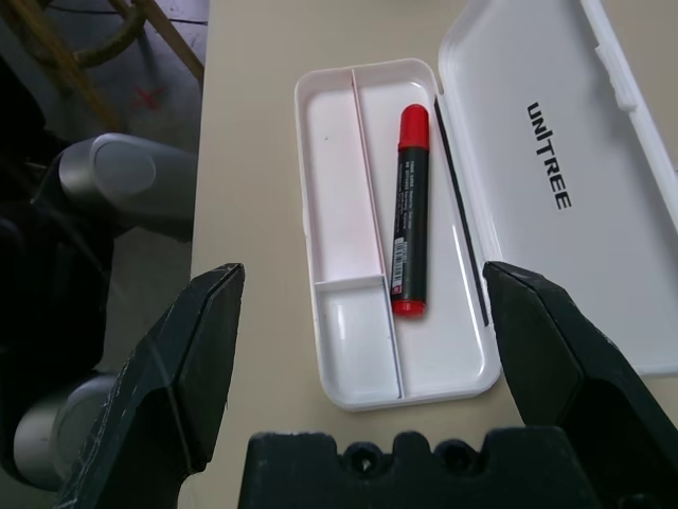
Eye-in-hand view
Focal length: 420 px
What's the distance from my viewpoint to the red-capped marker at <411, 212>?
22.2 centimetres or so.
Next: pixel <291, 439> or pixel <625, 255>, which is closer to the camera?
Pixel <291, 439>, by the look of it.
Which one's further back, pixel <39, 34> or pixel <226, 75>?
Pixel <39, 34>, by depth.
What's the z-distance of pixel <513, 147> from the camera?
Pixel <513, 147> sits about 20.5 centimetres away.
